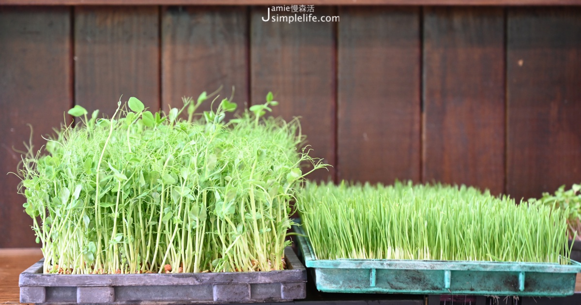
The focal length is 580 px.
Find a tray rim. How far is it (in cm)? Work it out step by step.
Pixel: (162, 279)
Opposite edges: (18, 281), (304, 274)
Apparent size = √((304 − 18)² + (281 − 274)²) = 286 px
Physical size ≈ 32.0 cm
Depth = focal length × physical size / apparent size = 580 × 32.0 / 286 = 64.9 cm
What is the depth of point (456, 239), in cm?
69.0
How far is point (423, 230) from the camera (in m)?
0.692
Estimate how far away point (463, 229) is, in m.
0.693
